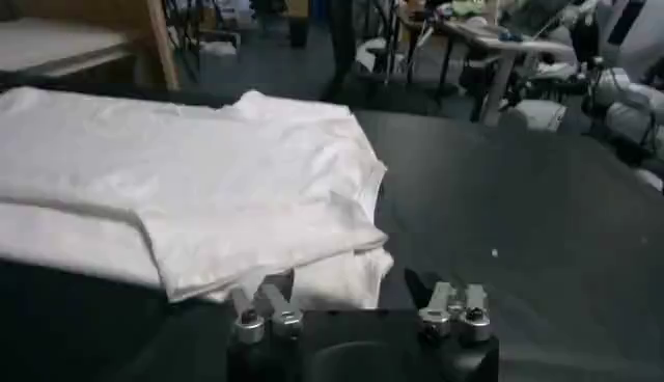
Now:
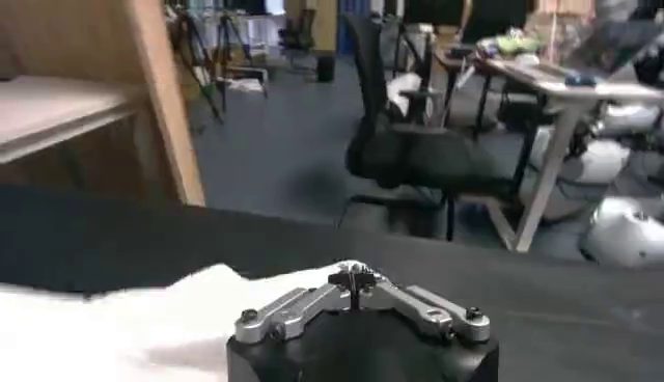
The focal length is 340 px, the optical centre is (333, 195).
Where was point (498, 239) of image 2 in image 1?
hidden
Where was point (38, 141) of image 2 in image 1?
[67, 66]
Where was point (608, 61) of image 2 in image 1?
[535, 22]
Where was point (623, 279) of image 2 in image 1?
[482, 127]
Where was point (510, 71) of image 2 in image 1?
[461, 30]
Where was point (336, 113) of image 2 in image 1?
[309, 76]
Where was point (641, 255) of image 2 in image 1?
hidden
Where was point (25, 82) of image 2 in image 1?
[27, 22]
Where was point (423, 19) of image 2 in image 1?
out of view
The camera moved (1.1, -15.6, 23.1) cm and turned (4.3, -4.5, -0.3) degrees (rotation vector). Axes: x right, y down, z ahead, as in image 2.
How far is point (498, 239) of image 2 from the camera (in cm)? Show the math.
In image 1: hidden, so can't triangulate
Depth: about 176.2 cm
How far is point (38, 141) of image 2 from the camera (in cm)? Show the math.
In image 1: (67, 66)
Lens distortion: small
Without the rotation = (67, 66) rotated by (-4.3, 4.5, 0.3) degrees = (114, 99)
Disparity in x = 114 - 38 = 76 px
Pixels from centre = 114 - 333 = -219 px
Depth = (focal length * move right - pixels from centre * move ahead) / disparity = (340 * 1.1 - (-219) * 23.1) / 76 = (374 - (-5058.9)) / 76 = 5432.9 / 76 = 71.5 cm
